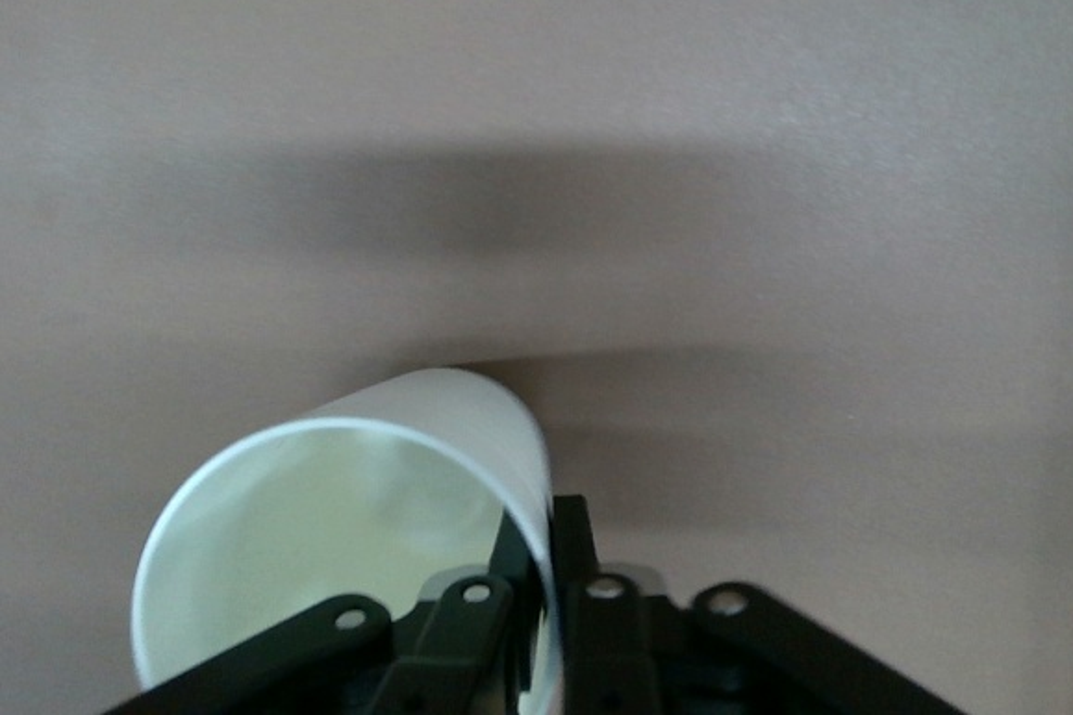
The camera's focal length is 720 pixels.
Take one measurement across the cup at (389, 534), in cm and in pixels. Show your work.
Actual size: about 7.3 cm
Endpoints: (158, 519), (548, 545)
Apparent size = sqrt((548 - 158)^2 + (545 - 519)^2) = 391 px
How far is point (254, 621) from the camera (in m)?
0.157
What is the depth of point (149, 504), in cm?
21.6
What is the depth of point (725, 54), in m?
0.182
